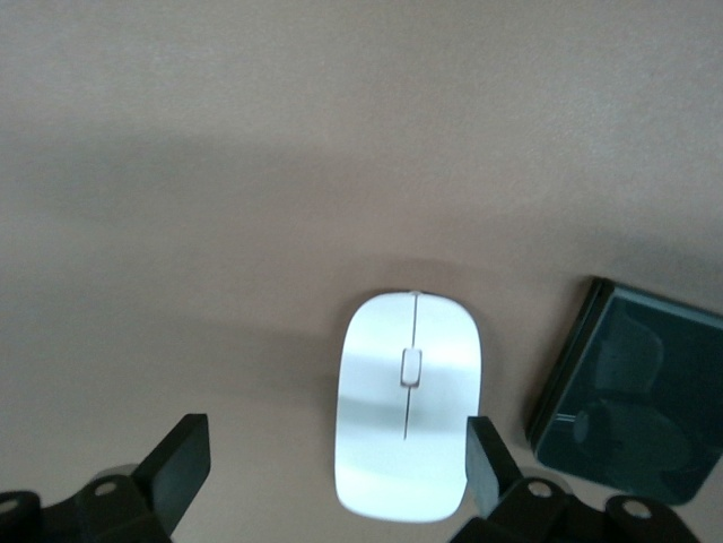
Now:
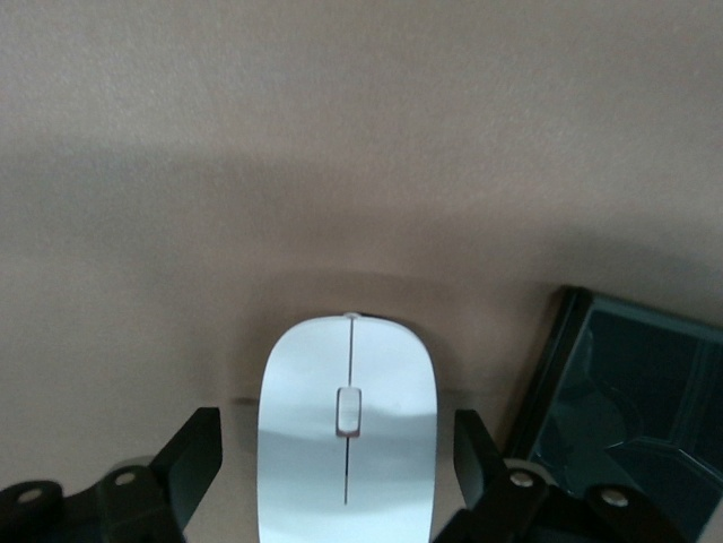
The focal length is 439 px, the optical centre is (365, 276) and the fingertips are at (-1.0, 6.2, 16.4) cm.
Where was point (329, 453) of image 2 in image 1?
[394, 399]
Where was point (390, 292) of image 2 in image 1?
[446, 276]
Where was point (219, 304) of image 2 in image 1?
[310, 280]
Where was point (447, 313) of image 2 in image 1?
[493, 295]
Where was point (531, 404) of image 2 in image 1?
[558, 372]
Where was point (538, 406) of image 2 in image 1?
[563, 376]
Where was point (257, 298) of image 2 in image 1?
[341, 276]
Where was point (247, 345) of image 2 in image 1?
[332, 313]
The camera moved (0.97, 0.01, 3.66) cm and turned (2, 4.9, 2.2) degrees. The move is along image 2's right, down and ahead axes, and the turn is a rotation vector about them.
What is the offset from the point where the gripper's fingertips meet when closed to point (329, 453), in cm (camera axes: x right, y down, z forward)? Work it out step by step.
In image 1: (394, 399)
Lens distortion: small
With the camera's turn undone = (394, 399) rotated by (-2, -4.9, -2.2) degrees = (362, 415)
Shift in y = 415 - 453 = -38 px
Pixels from centre = 415 - 276 = 139 px
Depth = (focal length * move down - pixels from centre * move ahead) / shift = (439 * 0.01 - 139 * 3.66) / (-38) = (4.39 - 508.74) / (-38) = -504.35 / (-38) = 13.3 cm
Right of the camera = (x - centre x) * depth / focal length = (329 - 365) * 13.3 / 439 = -1.1 cm
Down from the camera = (y - centre y) * depth / focal length = (453 - 276) * 13.3 / 439 = 5.4 cm
Offset = (right, down, depth) - fingertips = (-1.1, 5.4, 13.3) - (-1.0, 6.2, 16.4) = (-0.1, -0.8, -3.1) cm
Would the fingertips close on that exact spot? maybe
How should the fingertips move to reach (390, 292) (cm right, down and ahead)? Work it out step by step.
In image 1: (446, 276)
Lens distortion: small
With the camera's turn undone = (446, 276) rotated by (-2, -4.9, -2.2) degrees = (408, 289)
Shift in x = 408 - 390 = 18 px
Pixels from centre = 408 - 365 = 43 px
Depth = (focal length * move right - pixels from centre * move ahead) / shift = (439 * 0.97 - 43 * 3.66) / 18 = (425.83 - 157.38) / 18 = 268.45 / 18 = 14.9 cm
Right of the camera = (x - centre x) * depth / focal length = (390 - 365) * 14.9 / 439 = 0.8 cm
Down from the camera = (y - centre y) * depth / focal length = (292 - 276) * 14.9 / 439 = 0.5 cm
Offset = (right, down, depth) - fingertips = (0.8, 0.5, 14.9) - (-1.0, 6.2, 16.4) = (1.8, -5.7, -1.5) cm
Would the fingertips close on that exact spot? no
